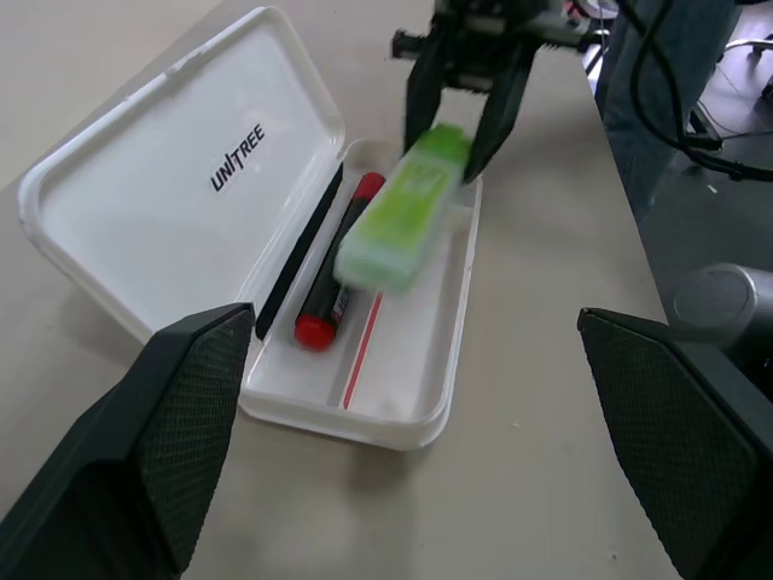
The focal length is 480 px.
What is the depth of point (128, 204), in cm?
16.7
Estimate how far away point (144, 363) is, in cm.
7.1
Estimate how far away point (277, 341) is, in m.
0.22
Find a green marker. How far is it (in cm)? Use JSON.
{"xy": [384, 248], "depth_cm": 16.5}
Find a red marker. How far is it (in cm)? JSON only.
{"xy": [320, 314], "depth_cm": 20.5}
